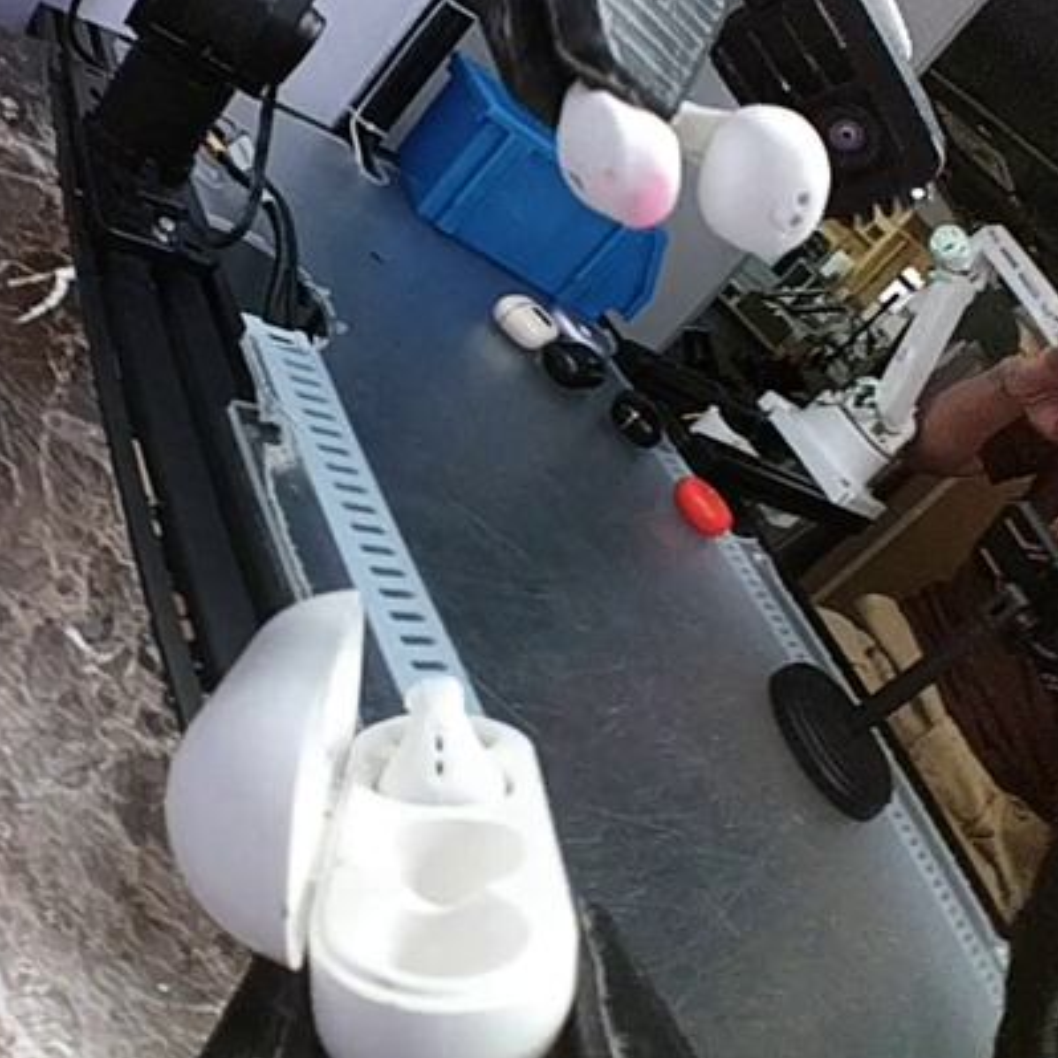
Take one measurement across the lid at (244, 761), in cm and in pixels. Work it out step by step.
True size ≈ 1.4 cm
Edges: (182, 747), (334, 782)
Size in pixels = √((334 - 182)² + (782 - 747)²) = 156 px
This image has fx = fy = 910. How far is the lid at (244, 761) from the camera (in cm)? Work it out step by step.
Distance = focal length × true size / size in pixels = 910 × 1.4 / 156 = 8.2 cm
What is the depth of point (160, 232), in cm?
41.0
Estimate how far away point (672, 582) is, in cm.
52.4
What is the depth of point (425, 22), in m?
0.69
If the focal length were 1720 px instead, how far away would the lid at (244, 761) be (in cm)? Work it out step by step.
Distance = focal length × true size / size in pixels = 1720 × 1.4 / 156 = 15.4 cm
